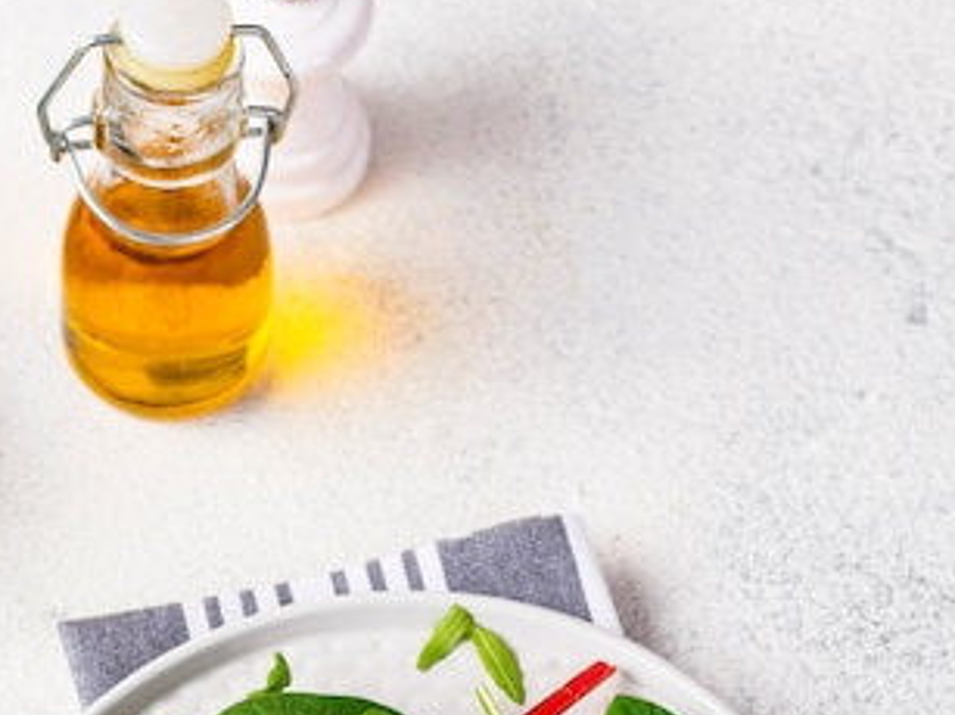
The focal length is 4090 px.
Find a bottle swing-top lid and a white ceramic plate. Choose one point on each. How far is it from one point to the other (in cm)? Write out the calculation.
Bottle swing-top lid: pixel (175, 32), depth ≈ 108.5 cm
White ceramic plate: pixel (452, 713), depth ≈ 114.6 cm
Difference across the image ≈ 19.4 cm
Depth difference = 114.6 - 108.5 = 6.1 cm
Total distance = sqrt(difference across the image^2 + depth difference^2) = sqrt(19.4^2 + 6.1^2) = 20.3 cm
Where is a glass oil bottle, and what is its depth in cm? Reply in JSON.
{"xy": [166, 209], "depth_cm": 114.8}
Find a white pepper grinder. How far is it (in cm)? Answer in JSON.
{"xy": [312, 51], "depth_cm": 117.5}
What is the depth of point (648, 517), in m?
1.216
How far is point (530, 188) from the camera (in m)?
1.254
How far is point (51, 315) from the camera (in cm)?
122.3
